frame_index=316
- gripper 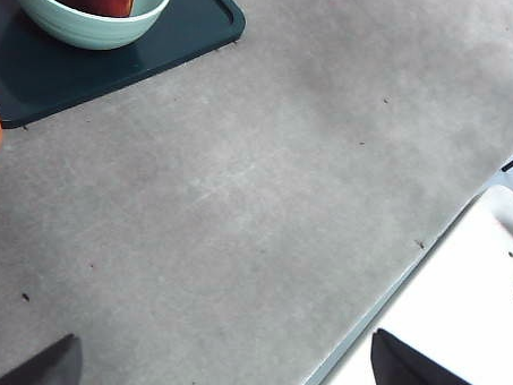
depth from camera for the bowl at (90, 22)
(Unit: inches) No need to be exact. 14 inches
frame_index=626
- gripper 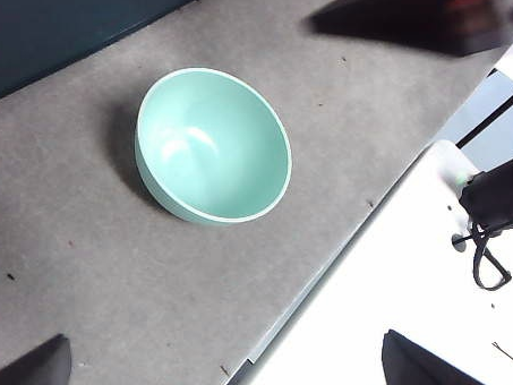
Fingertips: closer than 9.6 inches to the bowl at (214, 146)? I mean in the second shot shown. No
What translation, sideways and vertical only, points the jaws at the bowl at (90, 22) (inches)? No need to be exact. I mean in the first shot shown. 4 inches left and 3 inches up
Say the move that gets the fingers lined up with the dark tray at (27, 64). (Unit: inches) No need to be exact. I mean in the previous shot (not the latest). 6 inches left and 2 inches up
